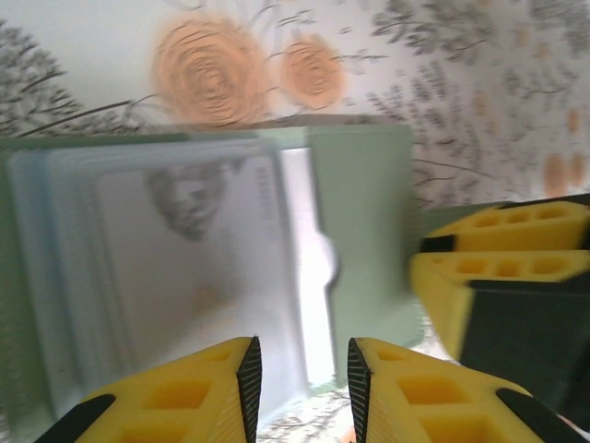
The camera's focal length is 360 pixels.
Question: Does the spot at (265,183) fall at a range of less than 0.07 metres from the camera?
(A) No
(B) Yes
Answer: A

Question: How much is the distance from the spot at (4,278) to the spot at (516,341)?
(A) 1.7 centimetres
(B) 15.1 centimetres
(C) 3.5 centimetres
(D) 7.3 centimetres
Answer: B

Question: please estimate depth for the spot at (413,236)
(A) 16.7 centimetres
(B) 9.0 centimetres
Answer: A

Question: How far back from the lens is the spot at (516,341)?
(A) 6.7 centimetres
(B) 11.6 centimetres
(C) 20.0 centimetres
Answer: B

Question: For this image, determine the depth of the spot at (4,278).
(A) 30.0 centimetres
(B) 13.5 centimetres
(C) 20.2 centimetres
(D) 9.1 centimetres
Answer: D

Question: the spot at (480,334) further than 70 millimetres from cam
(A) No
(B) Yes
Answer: B

